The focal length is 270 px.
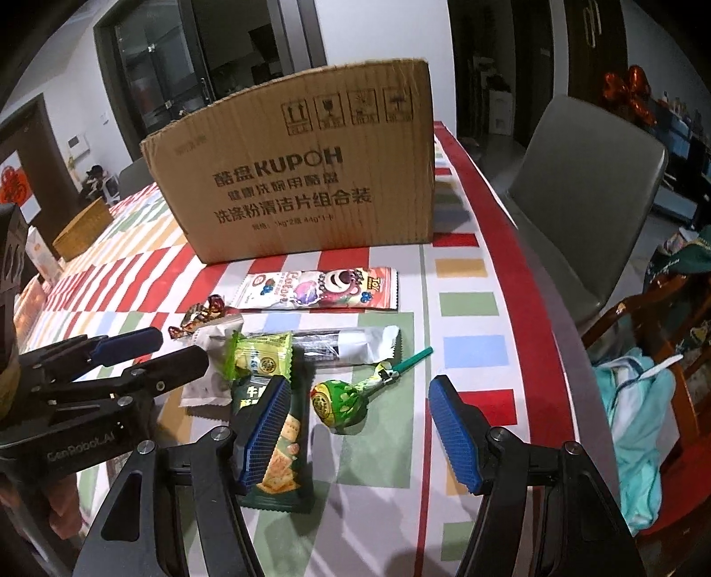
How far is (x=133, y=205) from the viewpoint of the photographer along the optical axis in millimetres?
571

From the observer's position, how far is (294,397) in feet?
0.479

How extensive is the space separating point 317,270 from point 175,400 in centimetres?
15.0

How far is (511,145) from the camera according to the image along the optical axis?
2.312 metres

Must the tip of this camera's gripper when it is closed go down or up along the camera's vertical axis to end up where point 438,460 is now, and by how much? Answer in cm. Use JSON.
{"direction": "down", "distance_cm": 4.2}

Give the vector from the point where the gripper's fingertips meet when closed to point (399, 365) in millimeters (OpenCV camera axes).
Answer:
(22, -2, 25)

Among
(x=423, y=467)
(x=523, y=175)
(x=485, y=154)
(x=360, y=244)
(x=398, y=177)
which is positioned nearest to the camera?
(x=423, y=467)

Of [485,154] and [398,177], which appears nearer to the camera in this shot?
[398,177]

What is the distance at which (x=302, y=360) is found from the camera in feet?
0.528

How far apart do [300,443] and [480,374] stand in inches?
4.29

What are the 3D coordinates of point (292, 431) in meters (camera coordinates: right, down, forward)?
(-0.036, 0.067, 0.132)

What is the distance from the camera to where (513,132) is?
2.473 m

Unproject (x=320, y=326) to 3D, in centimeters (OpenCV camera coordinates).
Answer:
(-2.7, 1.4, 18.7)

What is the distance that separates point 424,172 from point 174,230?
37.7 centimetres

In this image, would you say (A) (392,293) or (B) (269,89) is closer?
(B) (269,89)

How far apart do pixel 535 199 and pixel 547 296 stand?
0.578 m

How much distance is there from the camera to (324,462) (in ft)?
0.421

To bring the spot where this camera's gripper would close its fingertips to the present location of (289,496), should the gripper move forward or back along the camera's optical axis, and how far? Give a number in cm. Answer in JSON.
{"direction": "back", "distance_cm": 1.8}

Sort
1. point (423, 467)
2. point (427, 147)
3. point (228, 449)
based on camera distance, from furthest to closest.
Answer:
1. point (427, 147)
2. point (423, 467)
3. point (228, 449)

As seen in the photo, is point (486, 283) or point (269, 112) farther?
point (486, 283)

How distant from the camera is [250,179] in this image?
0.179 metres

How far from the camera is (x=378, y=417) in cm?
14.1

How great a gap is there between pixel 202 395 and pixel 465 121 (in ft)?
12.522

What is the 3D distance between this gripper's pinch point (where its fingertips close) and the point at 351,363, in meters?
0.031

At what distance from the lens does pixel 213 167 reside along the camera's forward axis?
0.168 metres

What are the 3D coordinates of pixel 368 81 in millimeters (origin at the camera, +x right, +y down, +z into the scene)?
(5, -132, 121)

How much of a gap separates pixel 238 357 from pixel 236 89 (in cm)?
416.4
